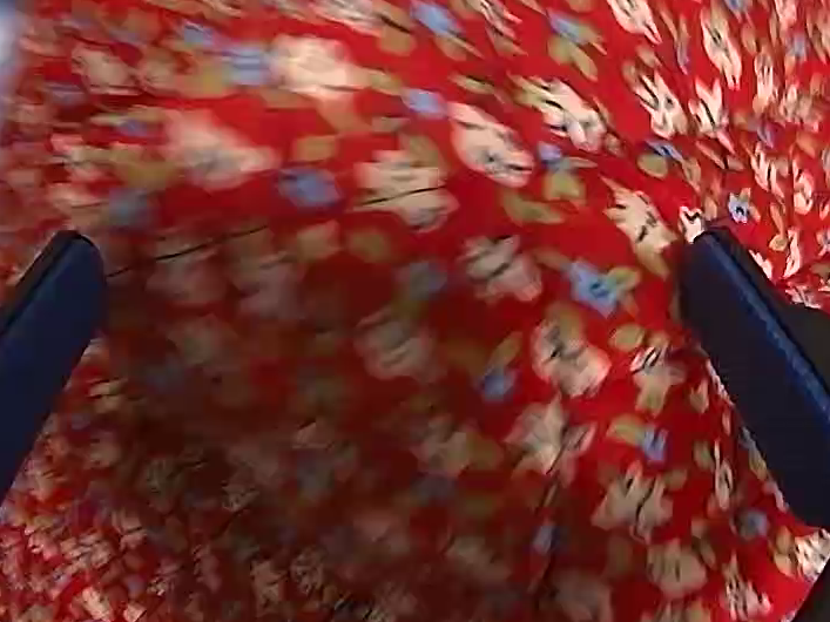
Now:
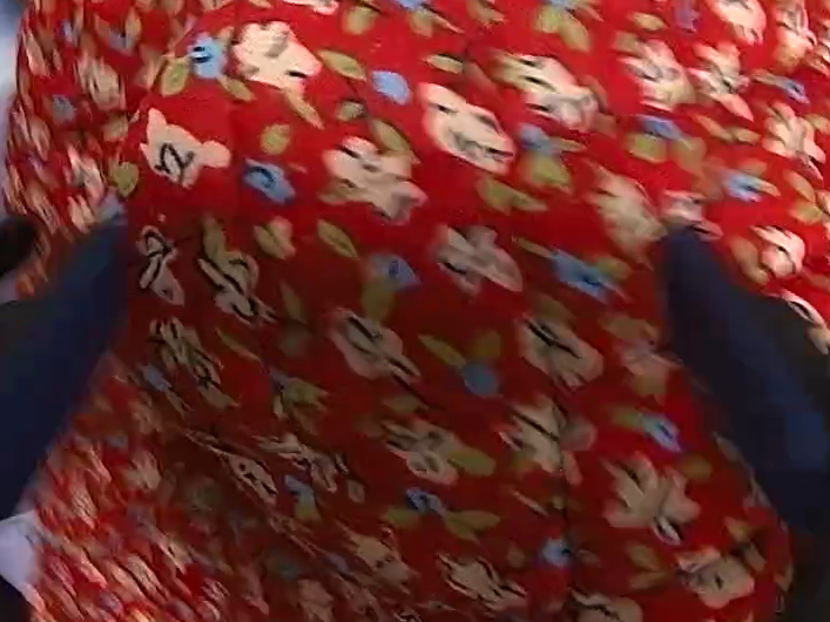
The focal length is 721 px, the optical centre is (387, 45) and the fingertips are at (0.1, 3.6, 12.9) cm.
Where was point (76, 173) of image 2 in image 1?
[69, 164]
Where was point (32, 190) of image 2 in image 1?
[19, 173]
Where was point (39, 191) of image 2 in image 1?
[28, 175]
